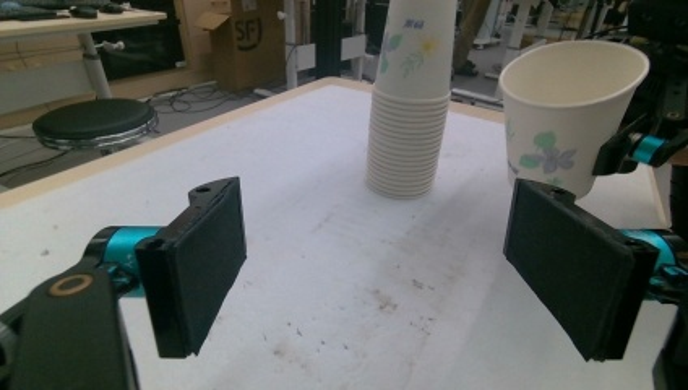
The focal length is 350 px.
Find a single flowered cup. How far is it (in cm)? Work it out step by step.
Location: (568, 114)
Endpoints: (500, 79), (614, 134)
Size in the image = √((614 − 500)² + (134 − 79)²) = 127 px
Actual size ≈ 6.9 cm
Depth = focal length × actual size ÷ size in the image = 350 × 6.9 ÷ 127 = 19.0 cm
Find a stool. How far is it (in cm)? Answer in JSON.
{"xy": [93, 122], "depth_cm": 100.9}
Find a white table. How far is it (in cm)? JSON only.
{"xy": [325, 244], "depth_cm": 29.1}
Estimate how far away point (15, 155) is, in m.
1.687
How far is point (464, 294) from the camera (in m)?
0.250
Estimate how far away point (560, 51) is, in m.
0.215
